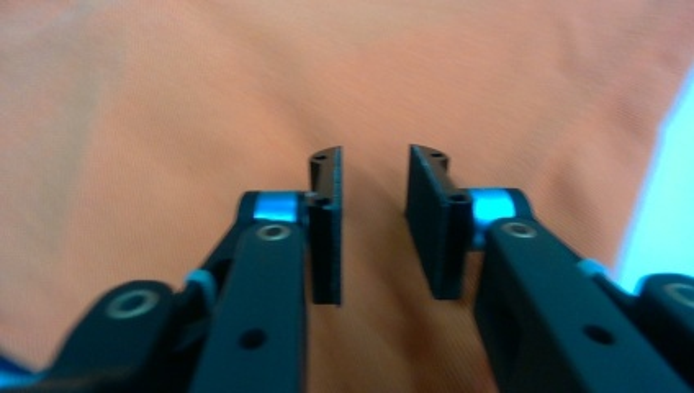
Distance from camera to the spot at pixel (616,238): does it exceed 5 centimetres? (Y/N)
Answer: Y
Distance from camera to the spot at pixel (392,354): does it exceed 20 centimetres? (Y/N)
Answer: N
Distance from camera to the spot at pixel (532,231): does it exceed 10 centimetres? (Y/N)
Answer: N
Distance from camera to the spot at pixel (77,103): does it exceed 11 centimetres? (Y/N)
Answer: Y
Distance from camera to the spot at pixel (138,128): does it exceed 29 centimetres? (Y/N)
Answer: N
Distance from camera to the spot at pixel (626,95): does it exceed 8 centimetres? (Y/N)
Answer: Y
